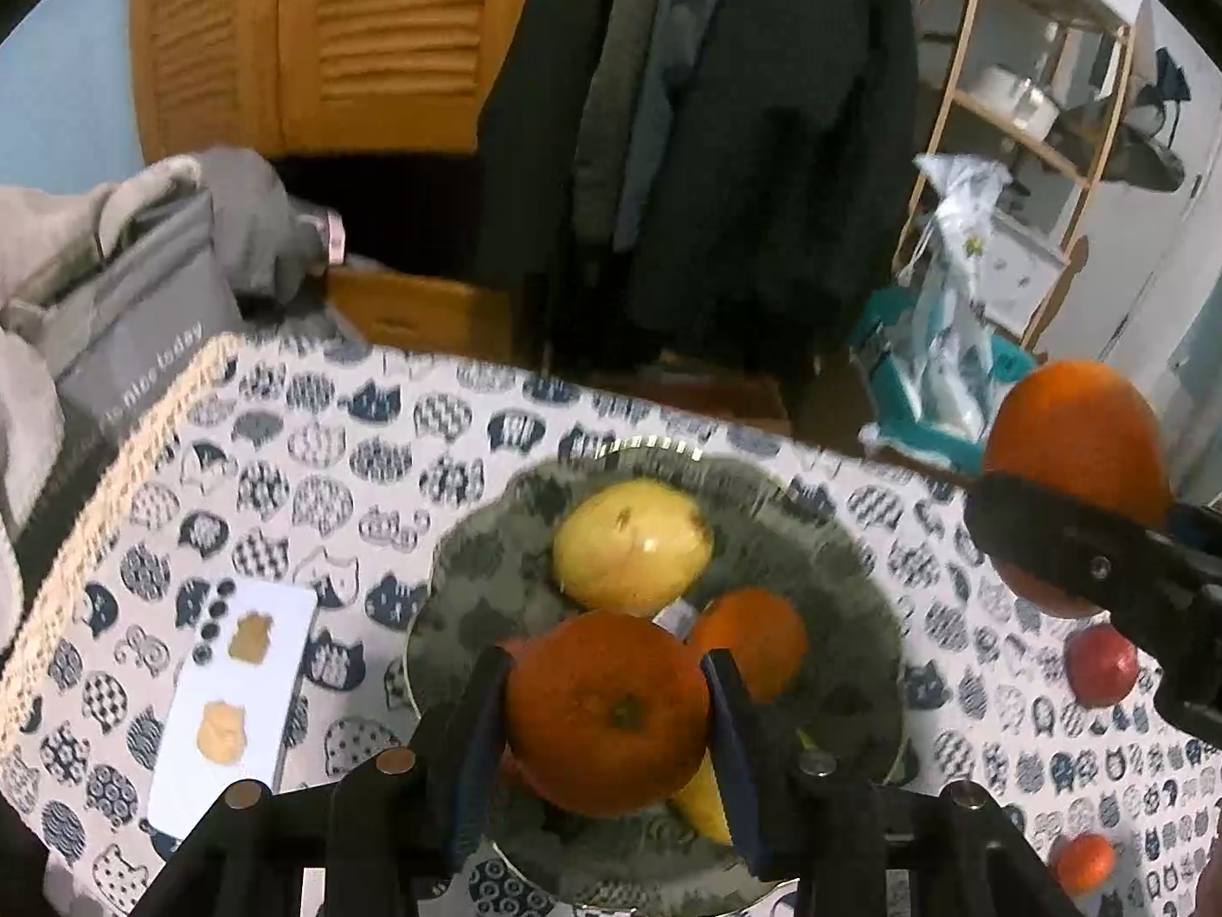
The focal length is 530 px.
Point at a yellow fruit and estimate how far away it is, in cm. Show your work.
Position in the image: (637, 542)
Edge pixels: (567, 595), (695, 502)
Size in pixels = √((695 - 567)² + (595 - 502)²) = 158 px
True size ≈ 7.9 cm
Distance = focal length · true size / size in pixels = 530 · 7.9 / 158 = 26.5 cm
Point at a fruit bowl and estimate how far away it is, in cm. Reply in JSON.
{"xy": [646, 862], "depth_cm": 21.8}
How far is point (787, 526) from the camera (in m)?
0.299
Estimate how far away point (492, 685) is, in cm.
9.8
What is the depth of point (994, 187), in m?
0.414
